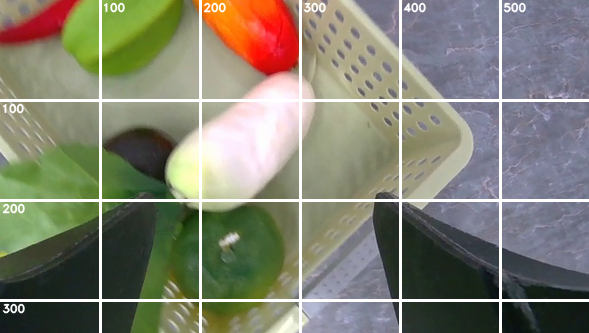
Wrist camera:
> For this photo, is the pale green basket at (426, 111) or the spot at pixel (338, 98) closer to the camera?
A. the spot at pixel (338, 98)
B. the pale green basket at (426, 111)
B. the pale green basket at (426, 111)
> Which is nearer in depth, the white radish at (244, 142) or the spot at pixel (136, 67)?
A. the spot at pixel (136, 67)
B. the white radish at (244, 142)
B. the white radish at (244, 142)
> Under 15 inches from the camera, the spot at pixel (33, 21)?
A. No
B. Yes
B. Yes
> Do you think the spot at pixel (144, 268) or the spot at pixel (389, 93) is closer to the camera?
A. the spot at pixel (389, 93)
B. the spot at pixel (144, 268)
B. the spot at pixel (144, 268)
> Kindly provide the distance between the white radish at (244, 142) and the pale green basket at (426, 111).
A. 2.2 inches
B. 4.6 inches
B. 4.6 inches
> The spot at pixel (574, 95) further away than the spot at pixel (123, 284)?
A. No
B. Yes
B. Yes
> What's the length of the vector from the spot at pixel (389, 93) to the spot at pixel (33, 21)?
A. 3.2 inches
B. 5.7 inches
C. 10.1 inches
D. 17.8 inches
C. 10.1 inches
